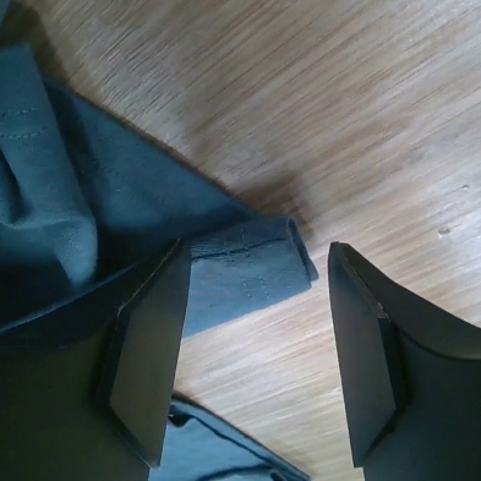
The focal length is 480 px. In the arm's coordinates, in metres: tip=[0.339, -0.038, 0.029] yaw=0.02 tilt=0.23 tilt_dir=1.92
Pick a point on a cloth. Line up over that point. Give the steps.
Cloth: at (16, 195)
Spot straight below the gripper: (256, 247)
Gap right in the image: about -0.065 m
Gap up in the image: about 0.025 m
Image right, in the arm's axes = (cos(yaw), sin(yaw)) = (cos(0.02), sin(0.02)) = (1.000, 0.020)
Image up, in the arm's axes = (-sin(yaw), cos(yaw)) = (-0.020, 1.000)
Move = gap right * image right + gap up * image up = -0.065 * (1.000, 0.020) + 0.025 * (-0.020, 1.000) = (-0.066, 0.024) m
New position = tip + move = (0.339, -0.038) + (-0.066, 0.024) = (0.273, -0.014) m
Distance to move = sqrt((-0.066)^2 + 0.024^2) = 0.070 m
Lined up already (within 0.02 m)? 0.070 >= 0.02, so no
